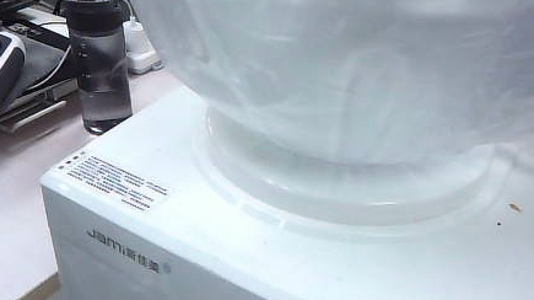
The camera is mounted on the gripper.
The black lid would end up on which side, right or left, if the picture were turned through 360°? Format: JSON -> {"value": "left"}
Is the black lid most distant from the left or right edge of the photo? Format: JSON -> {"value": "right"}
